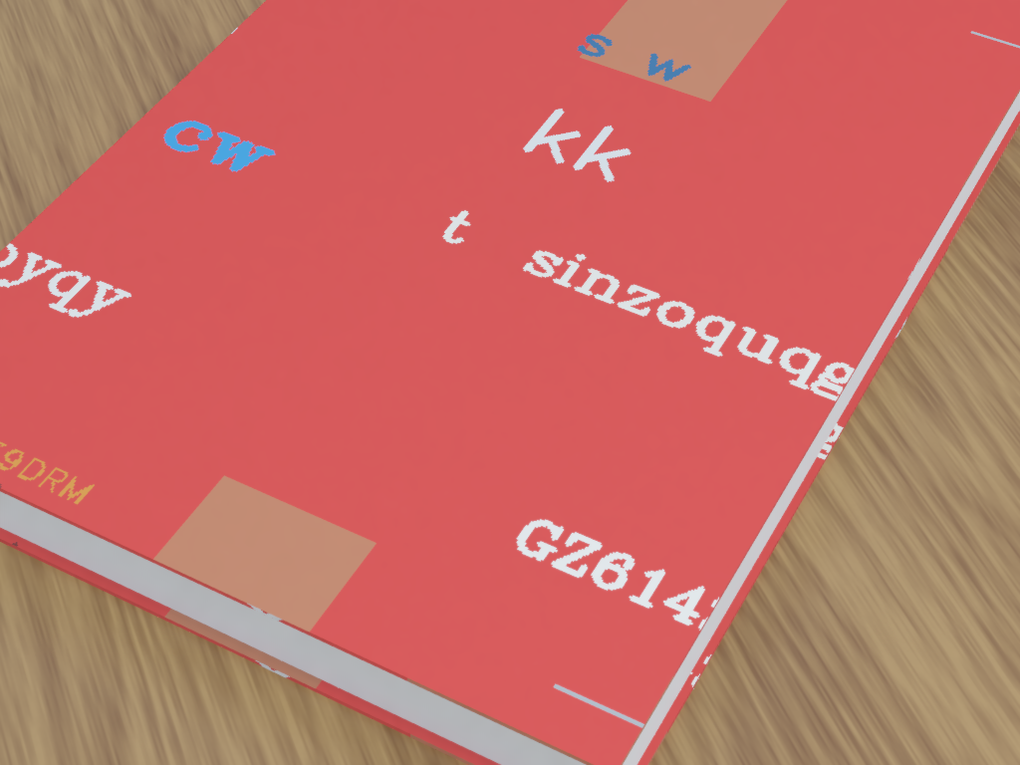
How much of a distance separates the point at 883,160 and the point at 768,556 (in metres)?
0.09

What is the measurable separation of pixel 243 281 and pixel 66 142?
75 mm

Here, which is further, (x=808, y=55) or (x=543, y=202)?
(x=808, y=55)

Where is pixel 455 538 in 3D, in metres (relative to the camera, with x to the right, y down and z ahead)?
(-0.009, 0.025, 0.326)

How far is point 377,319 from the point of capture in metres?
0.36

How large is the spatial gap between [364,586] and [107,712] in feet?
0.15

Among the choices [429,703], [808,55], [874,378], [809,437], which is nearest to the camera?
[429,703]

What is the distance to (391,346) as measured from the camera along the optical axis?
356 mm

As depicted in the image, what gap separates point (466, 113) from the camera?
40.1 cm

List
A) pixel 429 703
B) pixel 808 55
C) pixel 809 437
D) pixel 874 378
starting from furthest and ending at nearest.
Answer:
1. pixel 808 55
2. pixel 874 378
3. pixel 809 437
4. pixel 429 703

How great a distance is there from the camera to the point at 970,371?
37.5cm

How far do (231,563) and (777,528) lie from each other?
9.5 cm

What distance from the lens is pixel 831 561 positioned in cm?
34.4

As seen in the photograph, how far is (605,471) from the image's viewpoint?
336 millimetres

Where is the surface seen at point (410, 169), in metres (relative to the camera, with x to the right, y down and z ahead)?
(-0.019, -0.041, 0.389)

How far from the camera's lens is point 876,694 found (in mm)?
325

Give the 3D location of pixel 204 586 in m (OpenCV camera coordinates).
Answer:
(-0.049, 0.033, 0.320)

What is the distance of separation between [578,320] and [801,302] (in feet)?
0.14

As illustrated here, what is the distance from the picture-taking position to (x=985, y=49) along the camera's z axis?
1.365 feet

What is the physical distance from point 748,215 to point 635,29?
2.42 inches

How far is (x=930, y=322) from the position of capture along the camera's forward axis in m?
0.38

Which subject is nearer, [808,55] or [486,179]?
[486,179]
